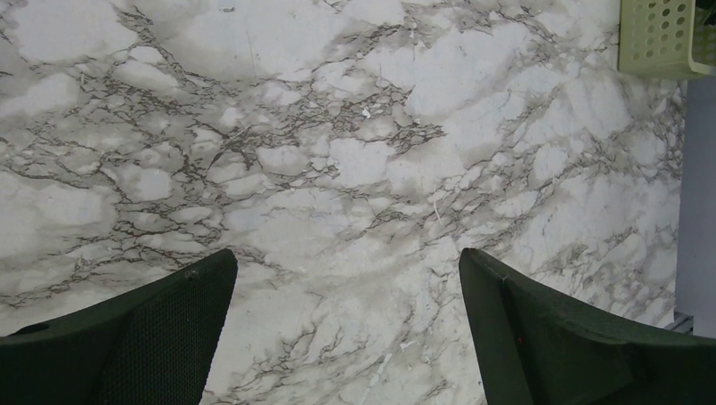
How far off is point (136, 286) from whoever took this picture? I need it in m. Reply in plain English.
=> Point (136, 286) lies at roughly 0.253 m from the camera.
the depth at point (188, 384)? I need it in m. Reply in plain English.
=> Looking through the camera, point (188, 384) is about 0.108 m away.
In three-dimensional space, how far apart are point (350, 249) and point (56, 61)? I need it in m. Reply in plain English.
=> Point (56, 61) lies at a distance from point (350, 249) of about 0.232 m.
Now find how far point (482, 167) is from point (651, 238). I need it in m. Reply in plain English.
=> The distance from point (651, 238) to point (482, 167) is 0.428 m.
